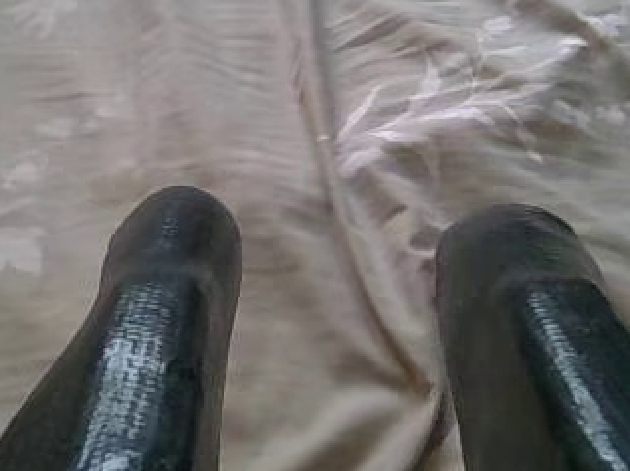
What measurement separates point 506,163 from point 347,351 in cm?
12.5

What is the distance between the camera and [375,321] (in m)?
0.362

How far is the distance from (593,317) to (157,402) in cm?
3.8

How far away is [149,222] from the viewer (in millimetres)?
89

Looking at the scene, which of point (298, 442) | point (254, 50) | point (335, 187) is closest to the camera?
point (298, 442)

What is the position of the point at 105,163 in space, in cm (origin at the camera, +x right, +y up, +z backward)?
(-11.6, 4.0, -42.6)

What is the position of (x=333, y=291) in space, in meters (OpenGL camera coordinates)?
(0.008, -0.026, -0.372)

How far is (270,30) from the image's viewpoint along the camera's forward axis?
46.5 centimetres

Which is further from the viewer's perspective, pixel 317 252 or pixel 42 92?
pixel 42 92

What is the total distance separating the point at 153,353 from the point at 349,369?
0.973 feet

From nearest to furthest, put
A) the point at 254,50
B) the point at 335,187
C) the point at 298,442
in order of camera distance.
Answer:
the point at 298,442 < the point at 335,187 < the point at 254,50

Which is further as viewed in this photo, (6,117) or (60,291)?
(6,117)

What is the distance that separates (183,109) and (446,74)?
0.148 meters

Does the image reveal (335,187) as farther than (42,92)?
No

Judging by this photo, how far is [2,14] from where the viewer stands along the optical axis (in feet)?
1.631

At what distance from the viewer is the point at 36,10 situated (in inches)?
19.53

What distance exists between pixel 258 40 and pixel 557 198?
196 mm

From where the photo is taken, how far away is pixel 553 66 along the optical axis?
1.372 ft

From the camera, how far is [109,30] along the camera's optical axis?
0.480 metres

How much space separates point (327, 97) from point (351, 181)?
6.2cm

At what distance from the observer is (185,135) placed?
0.429 m

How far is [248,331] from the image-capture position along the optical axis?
0.369 meters

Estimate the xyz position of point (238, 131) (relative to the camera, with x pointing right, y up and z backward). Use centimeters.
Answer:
(-4.2, 5.7, -42.5)
